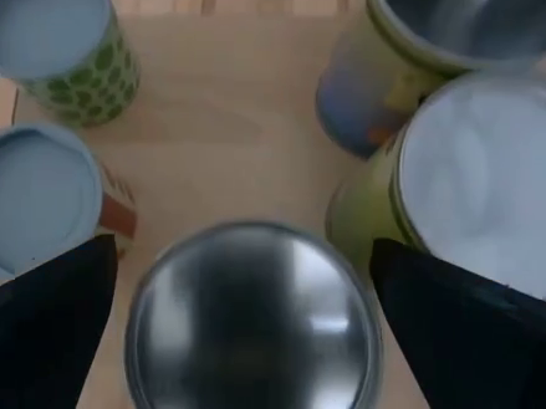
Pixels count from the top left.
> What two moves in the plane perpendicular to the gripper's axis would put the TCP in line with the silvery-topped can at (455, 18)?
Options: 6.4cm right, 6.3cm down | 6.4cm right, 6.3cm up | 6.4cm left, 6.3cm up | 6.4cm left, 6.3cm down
6.4cm right, 6.3cm up
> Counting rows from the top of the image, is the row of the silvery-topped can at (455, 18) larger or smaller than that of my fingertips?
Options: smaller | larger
smaller
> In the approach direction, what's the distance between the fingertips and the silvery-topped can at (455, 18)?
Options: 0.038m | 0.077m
0.038m
